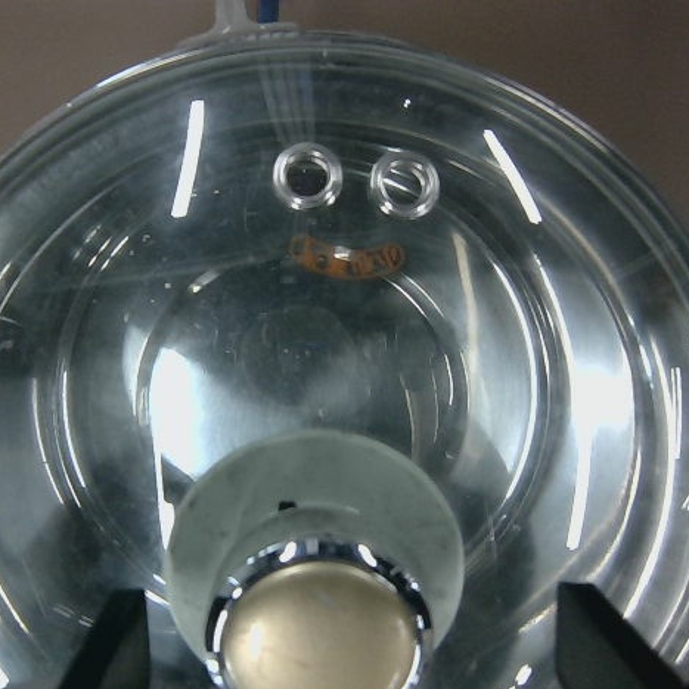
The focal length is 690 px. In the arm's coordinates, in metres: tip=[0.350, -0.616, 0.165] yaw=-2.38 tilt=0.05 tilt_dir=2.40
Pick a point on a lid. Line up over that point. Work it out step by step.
Lid: pixel (269, 236)
Going straight down, the gripper lands at: (347, 601)
Error right in the image: about -0.021 m
Error up in the image: about 0.085 m
Image right, in the arm's axes = (cos(yaw), sin(yaw)) = (cos(-2.38), sin(-2.38)) = (-0.724, -0.690)
Image up, in the arm's axes = (-sin(yaw), cos(yaw)) = (0.690, -0.724)
Move = error right * image right + error up * image up = -0.021 * (-0.724, -0.690) + 0.085 * (0.690, -0.724) = (0.074, -0.047) m
Target = tip + move = (0.350, -0.616) + (0.074, -0.047) = (0.424, -0.663) m
Length of the move = sqrt(0.074^2 + (-0.047)^2) = 0.088 m
Lined up before the move (within 0.02 m)? 0.088 >= 0.02, so no
